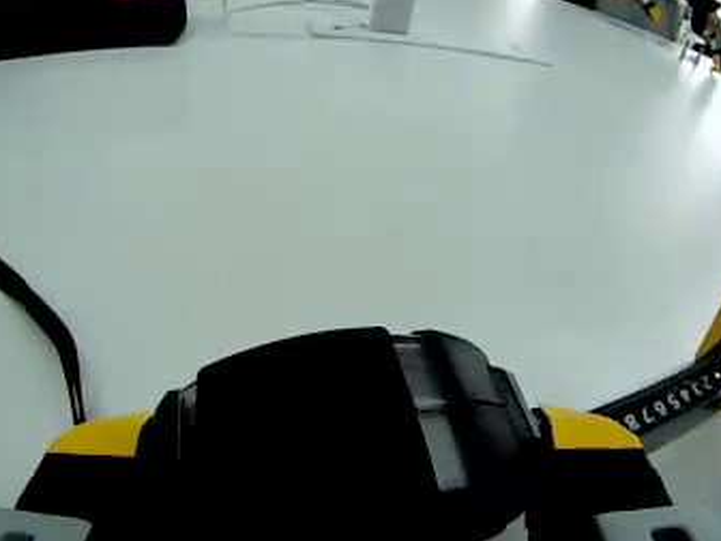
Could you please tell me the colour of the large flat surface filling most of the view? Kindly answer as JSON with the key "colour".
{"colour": "white"}
How far does the camera sit from the spot @ 337,473? A rough figure will do.
about 7 centimetres
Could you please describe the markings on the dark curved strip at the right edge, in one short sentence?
It has a row of white numbers printed along it.
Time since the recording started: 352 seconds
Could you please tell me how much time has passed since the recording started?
352 seconds
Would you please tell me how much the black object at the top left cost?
The photo can't show its price.
Determine the distance from the spot at 670,282 to the spot @ 337,473. A rough figure will do.
about 27 centimetres
Depth-wise, how much farther is the spot at 138,385 than the spot at 430,430? A rough figure will do.
about 8 centimetres
